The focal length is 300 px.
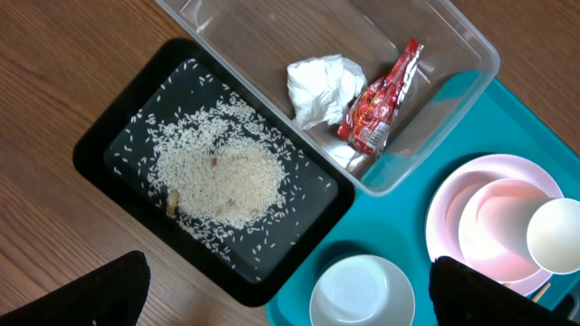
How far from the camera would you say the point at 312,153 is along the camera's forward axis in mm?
362

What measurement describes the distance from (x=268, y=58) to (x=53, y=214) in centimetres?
32.1

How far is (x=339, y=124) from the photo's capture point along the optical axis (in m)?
0.348

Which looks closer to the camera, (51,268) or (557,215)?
(557,215)

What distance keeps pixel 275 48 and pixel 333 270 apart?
28.4 centimetres

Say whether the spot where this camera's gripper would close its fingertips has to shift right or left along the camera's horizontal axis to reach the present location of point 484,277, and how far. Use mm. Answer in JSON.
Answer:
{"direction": "right", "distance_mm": 51}

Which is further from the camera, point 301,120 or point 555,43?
point 555,43

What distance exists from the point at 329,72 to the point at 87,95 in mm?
286

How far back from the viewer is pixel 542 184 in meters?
0.370

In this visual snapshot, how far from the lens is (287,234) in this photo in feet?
1.205

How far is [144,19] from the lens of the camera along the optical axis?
0.349 metres

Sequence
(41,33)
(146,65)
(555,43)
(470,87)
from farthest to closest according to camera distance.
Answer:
(555,43)
(41,33)
(146,65)
(470,87)

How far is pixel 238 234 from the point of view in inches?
14.29

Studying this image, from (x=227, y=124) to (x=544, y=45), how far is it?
424 millimetres

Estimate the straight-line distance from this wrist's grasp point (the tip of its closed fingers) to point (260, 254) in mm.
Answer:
285

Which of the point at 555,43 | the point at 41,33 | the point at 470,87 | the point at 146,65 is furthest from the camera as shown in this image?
the point at 555,43

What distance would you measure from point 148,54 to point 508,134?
0.465 meters

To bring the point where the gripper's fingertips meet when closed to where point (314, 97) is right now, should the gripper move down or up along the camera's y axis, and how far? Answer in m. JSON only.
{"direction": "up", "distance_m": 0.106}

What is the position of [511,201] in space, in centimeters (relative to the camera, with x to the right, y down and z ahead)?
(24.4, 4.2, 32.2)

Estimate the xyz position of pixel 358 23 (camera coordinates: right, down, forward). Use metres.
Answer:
(0.084, -0.175, 0.364)

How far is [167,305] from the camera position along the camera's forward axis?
363 mm

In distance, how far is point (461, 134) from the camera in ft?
1.232

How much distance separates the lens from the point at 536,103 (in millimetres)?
385

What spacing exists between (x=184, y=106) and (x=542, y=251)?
416 millimetres

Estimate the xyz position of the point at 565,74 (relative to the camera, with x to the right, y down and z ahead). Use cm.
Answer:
(36.3, -11.8, 38.6)

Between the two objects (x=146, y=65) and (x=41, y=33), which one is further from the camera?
(x=41, y=33)

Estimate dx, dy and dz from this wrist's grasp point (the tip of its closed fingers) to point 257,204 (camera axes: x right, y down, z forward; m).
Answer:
(-0.040, 0.016, 0.267)
